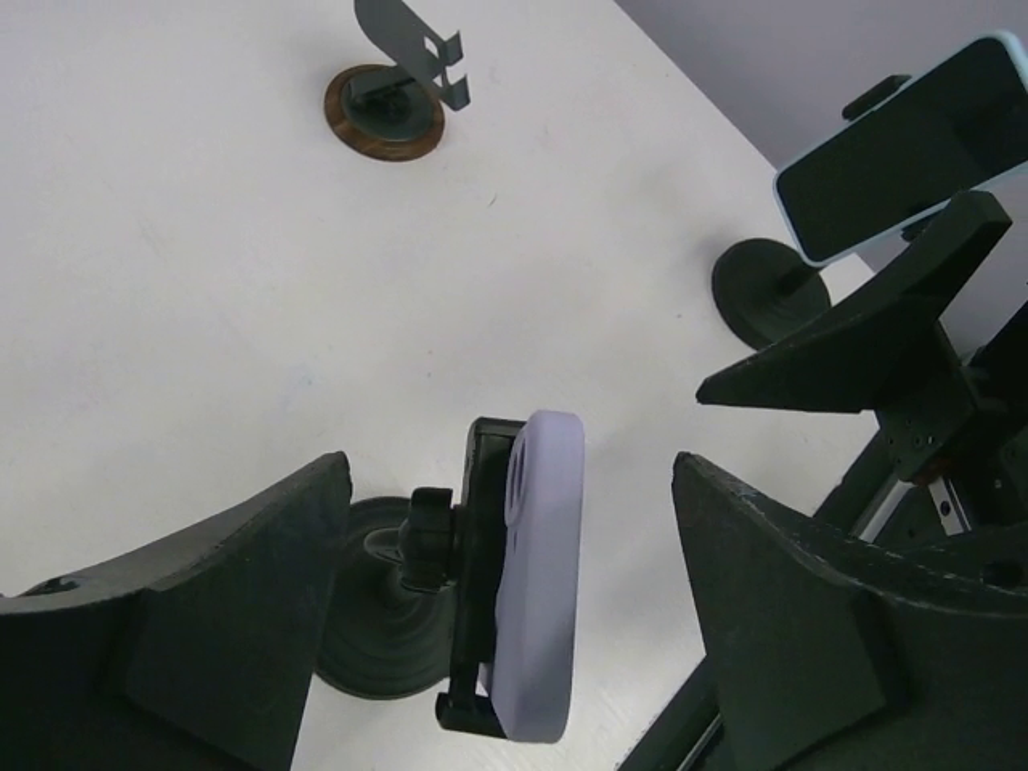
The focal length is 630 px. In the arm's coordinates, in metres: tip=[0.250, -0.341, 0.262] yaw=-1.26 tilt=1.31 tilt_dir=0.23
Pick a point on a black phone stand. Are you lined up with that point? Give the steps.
Black phone stand: pixel (384, 620)
Where the gripper would land if it went straight down: (510, 468)
Gap right in the picture ≈ -0.005 m
Gap up in the picture ≈ -0.018 m
Picture right, in the arm's axes = (cos(yaw), sin(yaw)) = (cos(-1.26), sin(-1.26)) = (0.306, -0.952)
Picture up, in the arm's axes = (-sin(yaw), cos(yaw)) = (0.952, 0.306)
Move = gap right × picture right + gap up × picture up = -0.005 × (0.306, -0.952) + (-0.018) × (0.952, 0.306) = (-0.019, -0.001) m
Goal = tip + move = (0.250, -0.341) + (-0.019, -0.001) = (0.231, -0.342) m
Length of the move = √((-0.019)² + (-0.001)²) = 0.019 m
Lined up (within 0.02 m)? 0.019 < 0.02, so yes
